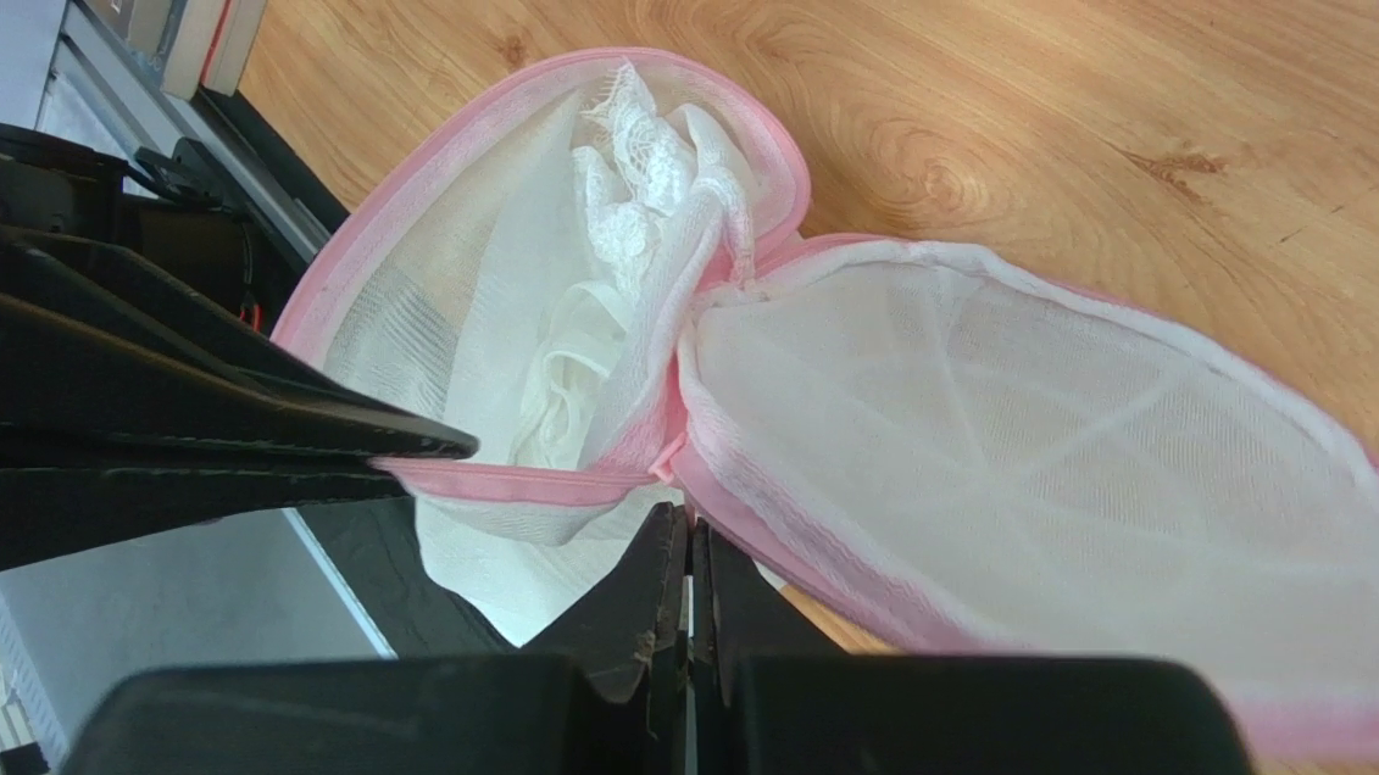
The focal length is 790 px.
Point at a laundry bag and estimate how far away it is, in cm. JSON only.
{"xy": [997, 458], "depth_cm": 21.6}
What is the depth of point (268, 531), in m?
0.440
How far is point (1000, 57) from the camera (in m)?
0.234
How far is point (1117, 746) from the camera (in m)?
0.032
